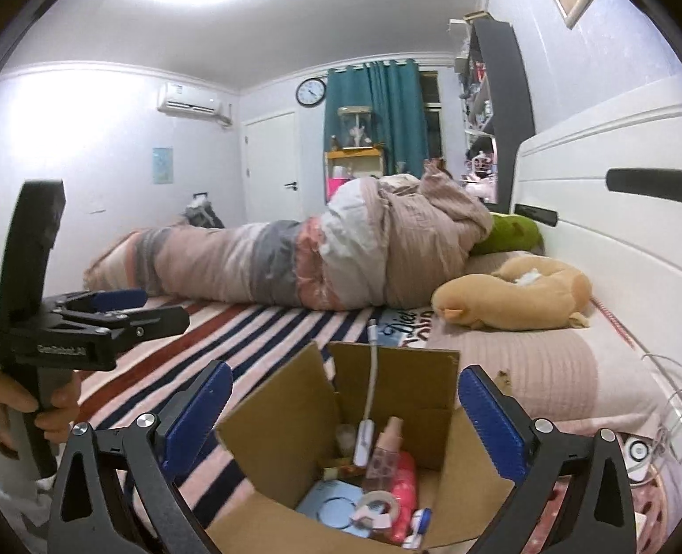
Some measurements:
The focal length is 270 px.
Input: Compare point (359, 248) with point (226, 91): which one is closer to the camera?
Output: Point (359, 248).
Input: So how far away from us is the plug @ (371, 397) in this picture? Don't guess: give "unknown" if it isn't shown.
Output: 26.3 centimetres.
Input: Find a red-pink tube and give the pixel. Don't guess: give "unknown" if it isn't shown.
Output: (405, 480)
